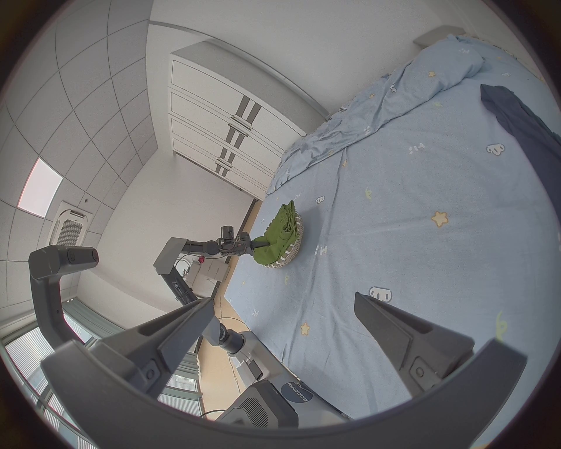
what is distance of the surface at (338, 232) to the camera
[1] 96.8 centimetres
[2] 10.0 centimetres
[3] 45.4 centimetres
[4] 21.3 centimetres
3
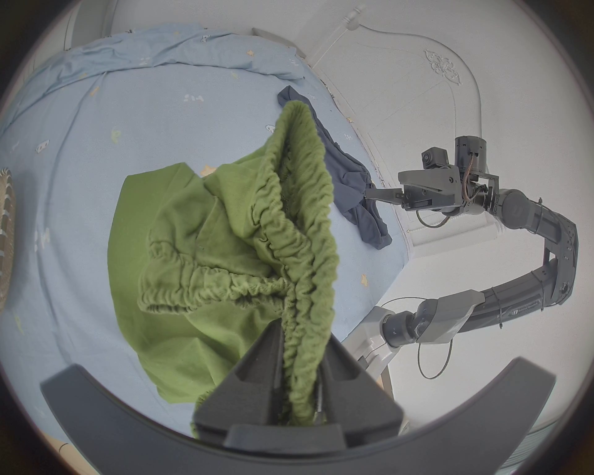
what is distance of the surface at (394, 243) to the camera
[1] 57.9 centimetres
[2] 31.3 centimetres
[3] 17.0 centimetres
1
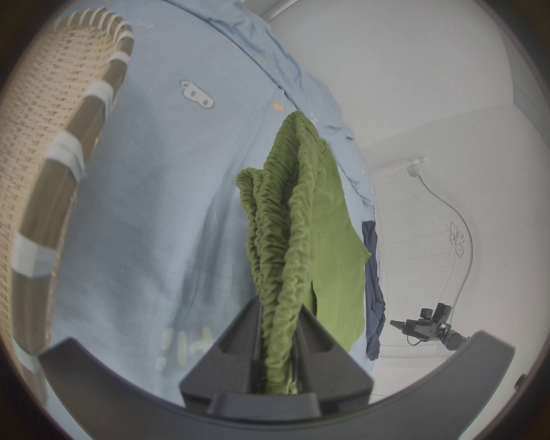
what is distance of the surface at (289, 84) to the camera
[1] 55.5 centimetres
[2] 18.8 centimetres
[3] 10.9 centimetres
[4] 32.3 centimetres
4
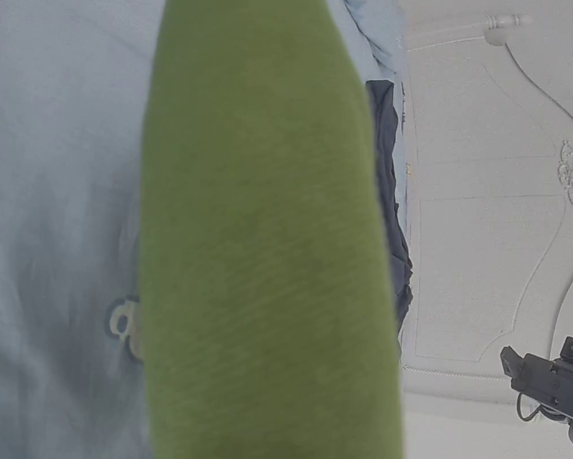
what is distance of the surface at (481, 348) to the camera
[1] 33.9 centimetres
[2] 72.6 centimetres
2
